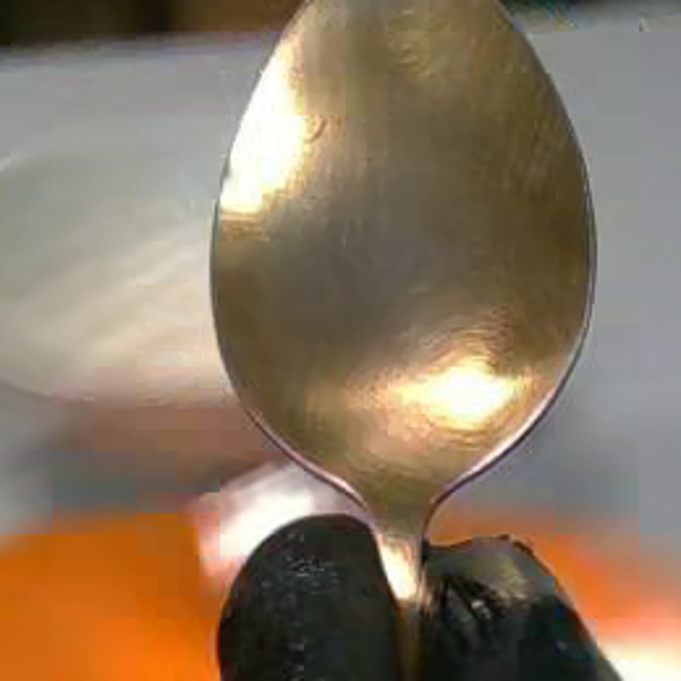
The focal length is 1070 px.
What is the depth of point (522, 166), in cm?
11.3
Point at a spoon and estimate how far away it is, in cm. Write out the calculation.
Location: (404, 223)
Edges: (218, 204), (559, 383)
Size in the image = √((559 − 218)² + (383 − 204)²) = 385 px
True size ≈ 4.2 cm
Depth = focal length × true size / size in the image = 1070 × 4.2 / 385 = 11.7 cm
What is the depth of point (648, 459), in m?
0.302
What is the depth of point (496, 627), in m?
0.078
